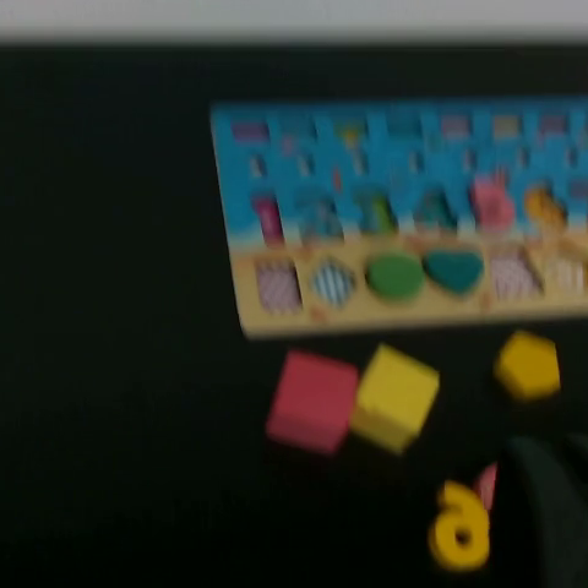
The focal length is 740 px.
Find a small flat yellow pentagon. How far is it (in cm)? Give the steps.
Pixel: (527, 365)
Edge pixels: (495, 366), (557, 366)
Apparent span = 557 - 495 = 62 px
True span: about 3.6 cm
Depth = focal length * true span / apparent span = 740 * 3.6 / 62 = 43.0 cm
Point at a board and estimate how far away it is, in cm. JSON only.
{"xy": [245, 306], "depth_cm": 46.1}
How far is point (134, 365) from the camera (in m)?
0.427
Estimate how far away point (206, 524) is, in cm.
38.3
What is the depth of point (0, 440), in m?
0.391
